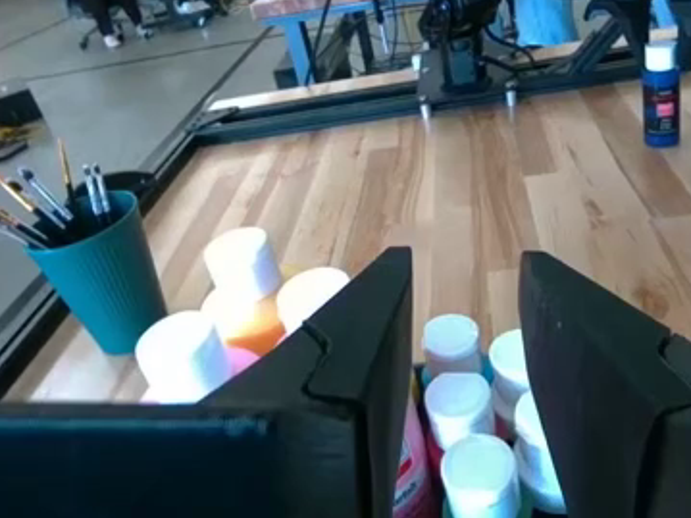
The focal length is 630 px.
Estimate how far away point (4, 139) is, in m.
3.570
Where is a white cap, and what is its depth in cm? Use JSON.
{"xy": [478, 463], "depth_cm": 21.9}
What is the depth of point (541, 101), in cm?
75.7
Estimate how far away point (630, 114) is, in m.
0.678
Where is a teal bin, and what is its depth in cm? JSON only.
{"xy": [97, 270], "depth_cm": 43.2}
